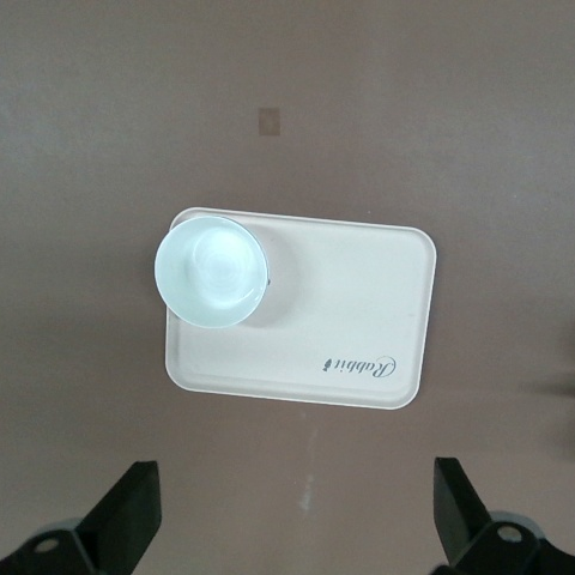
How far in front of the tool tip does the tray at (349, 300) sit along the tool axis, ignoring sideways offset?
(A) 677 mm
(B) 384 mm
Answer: (B) 384 mm
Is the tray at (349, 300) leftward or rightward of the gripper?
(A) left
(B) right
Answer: (B) right
